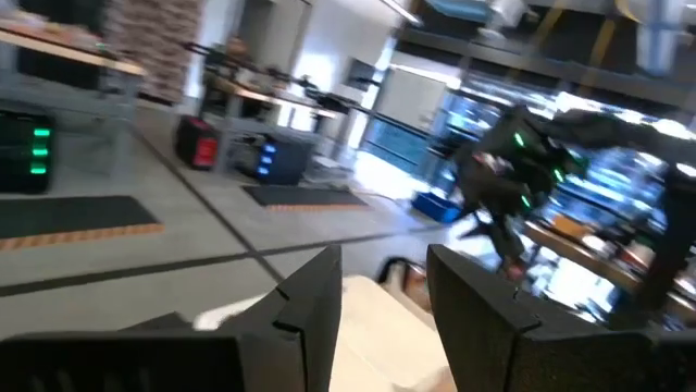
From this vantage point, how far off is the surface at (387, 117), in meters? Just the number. 5.225
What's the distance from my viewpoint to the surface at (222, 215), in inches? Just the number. 108.1
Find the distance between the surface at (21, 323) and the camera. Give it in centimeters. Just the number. 134.8
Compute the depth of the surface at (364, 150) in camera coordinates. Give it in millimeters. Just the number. 5410
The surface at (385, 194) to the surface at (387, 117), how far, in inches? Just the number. 46.6
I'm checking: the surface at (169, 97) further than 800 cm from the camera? No.
